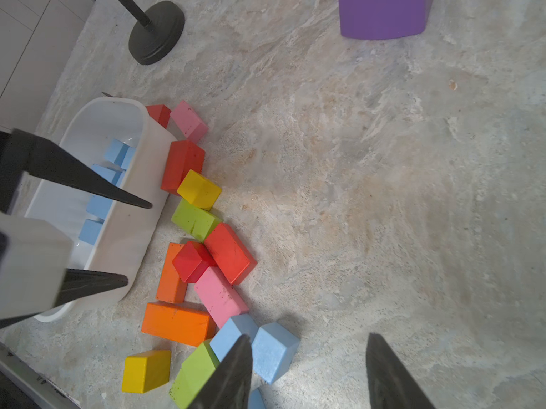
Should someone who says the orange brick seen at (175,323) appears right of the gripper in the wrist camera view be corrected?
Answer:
yes
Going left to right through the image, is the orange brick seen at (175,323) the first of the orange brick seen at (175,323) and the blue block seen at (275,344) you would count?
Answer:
yes
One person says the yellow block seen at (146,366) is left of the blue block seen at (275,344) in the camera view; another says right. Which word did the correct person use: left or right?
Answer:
left
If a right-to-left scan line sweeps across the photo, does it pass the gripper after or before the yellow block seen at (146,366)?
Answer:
before
